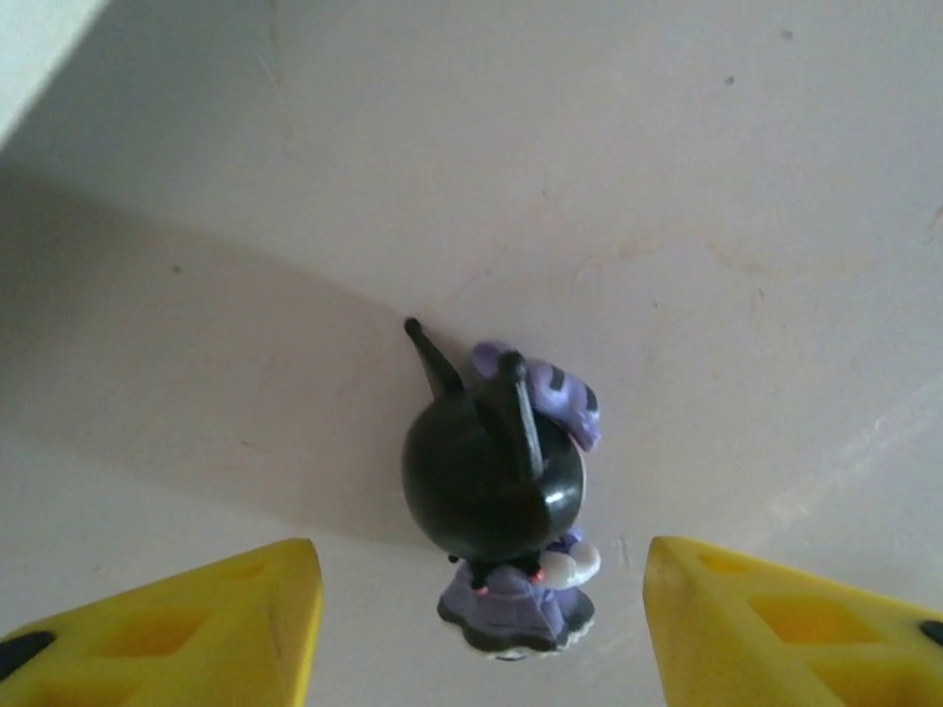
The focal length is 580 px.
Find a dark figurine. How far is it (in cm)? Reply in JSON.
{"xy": [492, 463], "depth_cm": 9.9}
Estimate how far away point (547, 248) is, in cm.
12.6
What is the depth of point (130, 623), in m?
0.069
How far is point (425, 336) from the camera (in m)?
0.130
